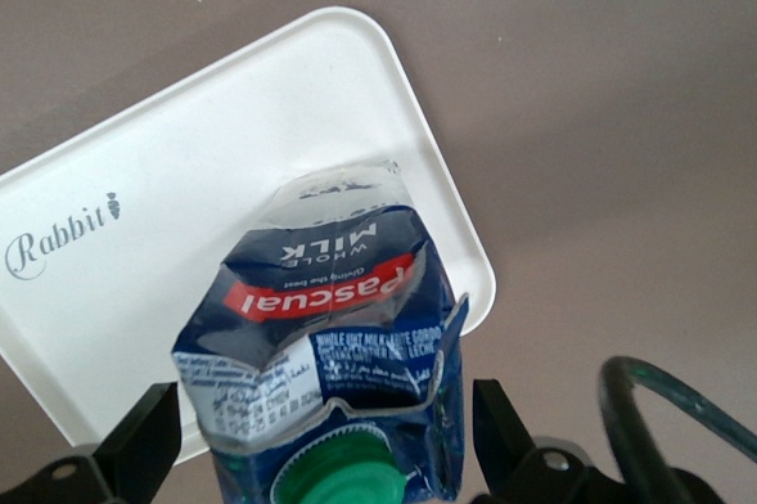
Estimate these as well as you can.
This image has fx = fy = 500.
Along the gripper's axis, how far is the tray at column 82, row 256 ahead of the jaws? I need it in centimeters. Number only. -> 15
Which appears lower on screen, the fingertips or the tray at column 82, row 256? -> the fingertips
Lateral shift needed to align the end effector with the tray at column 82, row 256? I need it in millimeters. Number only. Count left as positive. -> 158
